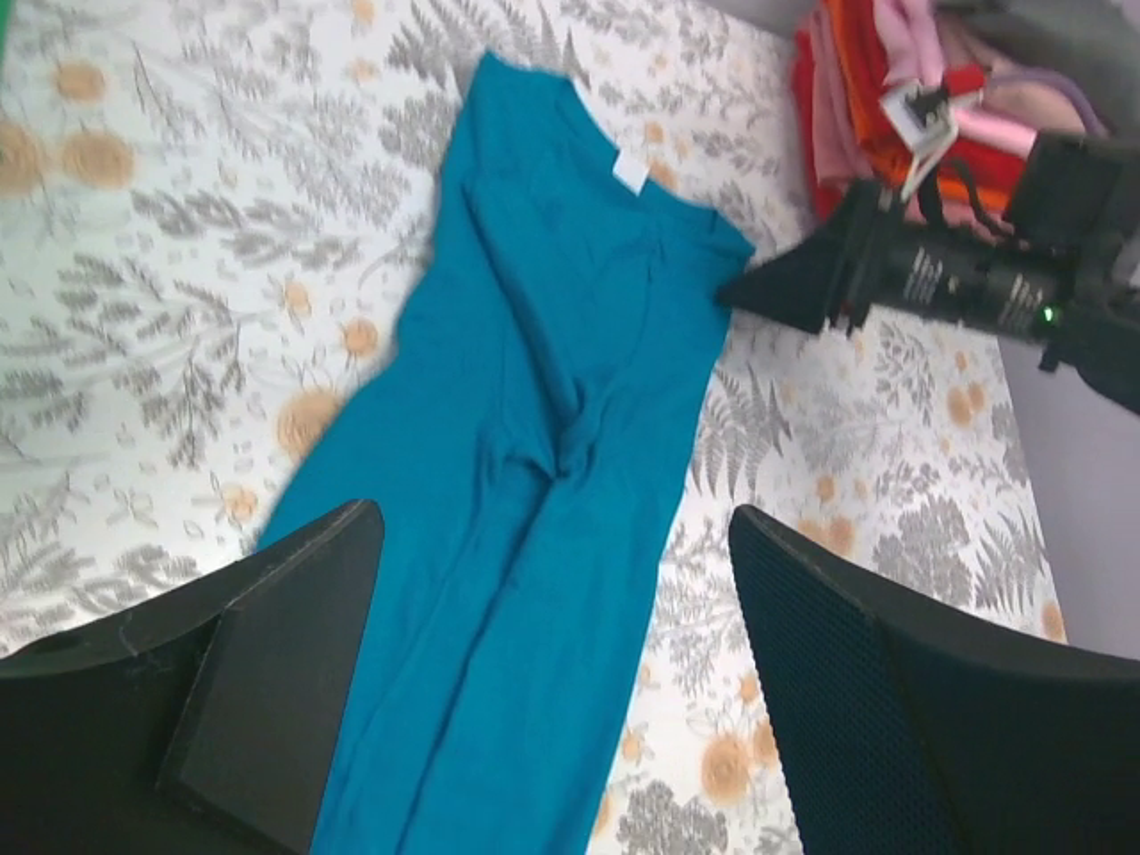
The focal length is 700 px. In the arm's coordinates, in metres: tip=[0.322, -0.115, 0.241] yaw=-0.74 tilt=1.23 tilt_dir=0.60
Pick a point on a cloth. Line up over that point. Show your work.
Cloth: pixel (521, 444)
Spot straight below the gripper: (297, 581)
Offset right in the image ~ 0.114 m
Offset up in the image ~ 0.083 m
Image right, in the arm's axes = (cos(yaw), sin(yaw)) = (cos(-0.74), sin(-0.74)) = (0.738, -0.674)
Image up, in the arm's axes = (-sin(yaw), cos(yaw)) = (0.674, 0.738)
Move = offset right * image right + offset up * image up = 0.114 * (0.738, -0.674) + 0.083 * (0.674, 0.738) = (0.140, -0.016) m
New position = tip + move = (0.322, -0.115) + (0.140, -0.016) = (0.462, -0.131) m
Distance to move = sqrt(0.140**2 + (-0.016)**2) = 0.141 m
Lined up to begin with (within 0.02 m)? 0.141 >= 0.02, so no
